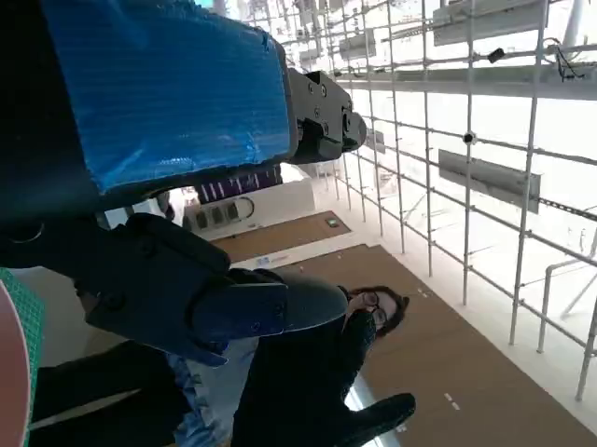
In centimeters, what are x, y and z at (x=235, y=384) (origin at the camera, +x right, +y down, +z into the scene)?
(-18.9, 48.5, 111.3)

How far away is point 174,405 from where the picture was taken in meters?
1.111

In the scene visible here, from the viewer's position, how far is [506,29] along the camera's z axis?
2.306m

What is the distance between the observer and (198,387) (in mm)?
1080

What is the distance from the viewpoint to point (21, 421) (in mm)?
253

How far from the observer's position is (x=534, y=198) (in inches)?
103.81

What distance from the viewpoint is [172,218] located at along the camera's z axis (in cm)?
131.7

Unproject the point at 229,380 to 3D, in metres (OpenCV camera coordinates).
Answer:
(-0.207, 0.470, 1.106)

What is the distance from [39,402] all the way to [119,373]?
24.8 centimetres

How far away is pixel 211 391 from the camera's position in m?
1.093

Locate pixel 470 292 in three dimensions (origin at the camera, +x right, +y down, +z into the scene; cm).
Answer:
(150.7, 58.4, 316.3)

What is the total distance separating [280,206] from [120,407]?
393.7 centimetres

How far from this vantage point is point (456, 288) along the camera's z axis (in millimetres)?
3243

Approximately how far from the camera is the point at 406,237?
4034mm
